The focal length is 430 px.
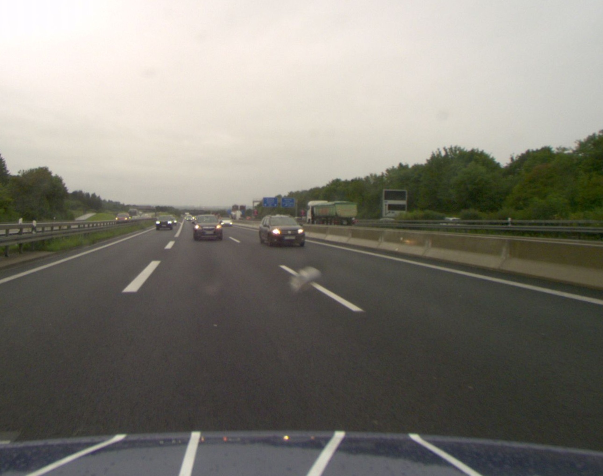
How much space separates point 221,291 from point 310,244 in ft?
44.4

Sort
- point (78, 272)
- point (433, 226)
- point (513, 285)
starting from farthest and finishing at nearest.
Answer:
1. point (433, 226)
2. point (78, 272)
3. point (513, 285)

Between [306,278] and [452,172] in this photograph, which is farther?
[452,172]

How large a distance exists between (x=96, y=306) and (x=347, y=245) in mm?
15855

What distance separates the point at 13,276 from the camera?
10.9 metres

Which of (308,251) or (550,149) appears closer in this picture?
(308,251)

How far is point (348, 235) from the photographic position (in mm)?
22423

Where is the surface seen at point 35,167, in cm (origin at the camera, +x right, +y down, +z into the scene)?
(-4415, -1166, 6198)

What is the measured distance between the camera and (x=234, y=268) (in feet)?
42.6

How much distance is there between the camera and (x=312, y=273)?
12080 millimetres

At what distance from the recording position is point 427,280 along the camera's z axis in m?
11.1

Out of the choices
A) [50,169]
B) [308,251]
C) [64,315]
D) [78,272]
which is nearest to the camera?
[64,315]

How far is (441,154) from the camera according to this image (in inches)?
3417

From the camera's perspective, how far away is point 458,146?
285 feet

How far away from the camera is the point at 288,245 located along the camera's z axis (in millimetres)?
21661

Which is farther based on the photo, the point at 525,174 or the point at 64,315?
the point at 525,174

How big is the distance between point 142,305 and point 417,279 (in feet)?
21.7

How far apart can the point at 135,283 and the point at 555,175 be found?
6956 cm

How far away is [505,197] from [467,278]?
217 ft

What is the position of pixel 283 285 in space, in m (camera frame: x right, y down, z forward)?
(-0.54, 1.10, 10.11)

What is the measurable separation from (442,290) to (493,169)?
76290mm

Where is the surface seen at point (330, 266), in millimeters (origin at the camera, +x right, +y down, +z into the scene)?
(676, 857, 13632)

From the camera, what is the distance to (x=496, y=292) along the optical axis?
381 inches
